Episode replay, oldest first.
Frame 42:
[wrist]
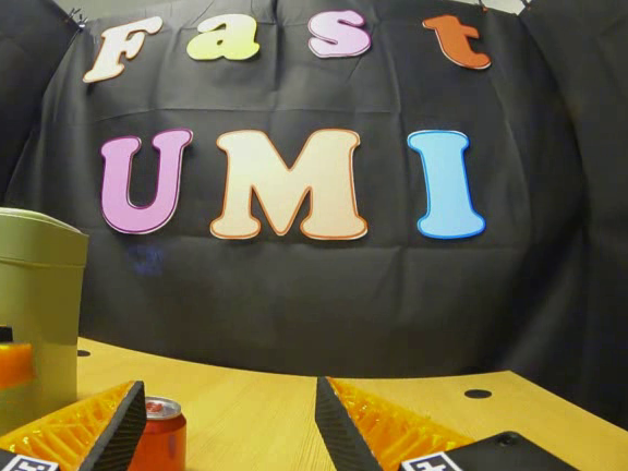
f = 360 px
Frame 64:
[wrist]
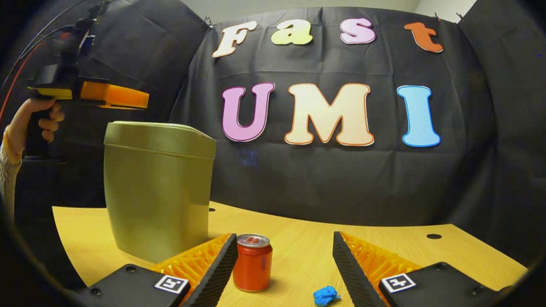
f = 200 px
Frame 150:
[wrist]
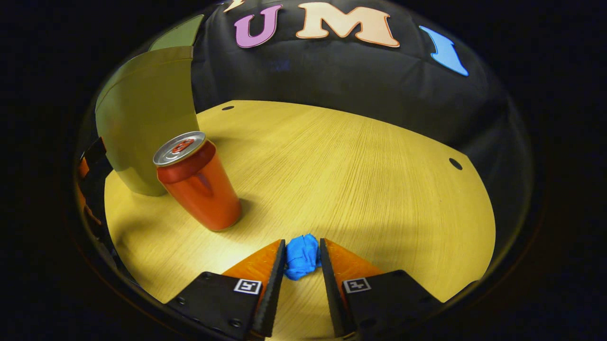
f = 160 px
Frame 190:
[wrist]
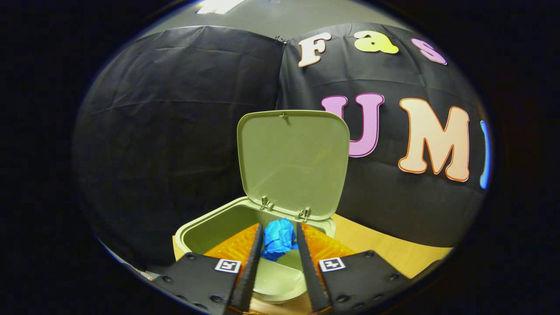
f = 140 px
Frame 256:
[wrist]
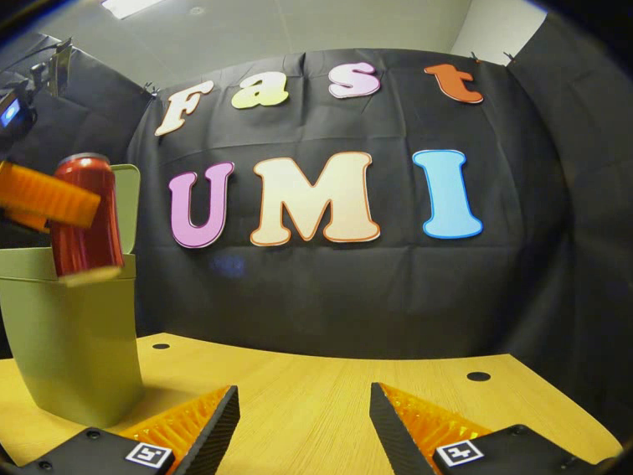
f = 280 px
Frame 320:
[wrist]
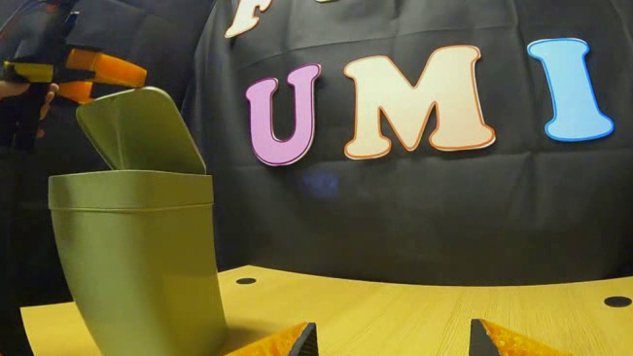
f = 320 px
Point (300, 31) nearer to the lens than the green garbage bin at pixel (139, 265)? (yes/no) no
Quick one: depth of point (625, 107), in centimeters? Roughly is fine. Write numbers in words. forty-two centimetres
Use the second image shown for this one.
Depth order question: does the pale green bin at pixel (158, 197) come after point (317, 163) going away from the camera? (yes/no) no
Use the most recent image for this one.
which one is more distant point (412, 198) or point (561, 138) point (412, 198)
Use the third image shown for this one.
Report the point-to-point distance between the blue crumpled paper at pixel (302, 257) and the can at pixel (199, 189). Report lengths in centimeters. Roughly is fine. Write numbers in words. eleven centimetres
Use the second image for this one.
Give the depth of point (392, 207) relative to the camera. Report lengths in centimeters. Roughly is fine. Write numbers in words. sixty-four centimetres
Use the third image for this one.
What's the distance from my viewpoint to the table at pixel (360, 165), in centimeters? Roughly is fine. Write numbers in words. twenty-five centimetres
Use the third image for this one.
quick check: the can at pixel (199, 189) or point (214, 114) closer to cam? the can at pixel (199, 189)
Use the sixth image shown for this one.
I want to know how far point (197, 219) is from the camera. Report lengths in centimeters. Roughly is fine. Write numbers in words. forty-one centimetres
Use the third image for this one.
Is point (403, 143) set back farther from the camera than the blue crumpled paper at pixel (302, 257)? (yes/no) yes
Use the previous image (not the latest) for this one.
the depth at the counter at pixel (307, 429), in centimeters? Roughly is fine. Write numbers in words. twenty-nine centimetres
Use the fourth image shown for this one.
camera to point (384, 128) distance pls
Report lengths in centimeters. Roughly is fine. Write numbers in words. forty-five centimetres
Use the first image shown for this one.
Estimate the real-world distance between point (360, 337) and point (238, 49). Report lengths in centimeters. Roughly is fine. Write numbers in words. one hundred five centimetres
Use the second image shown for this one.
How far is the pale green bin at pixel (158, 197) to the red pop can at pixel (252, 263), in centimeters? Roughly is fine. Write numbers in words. nineteen centimetres
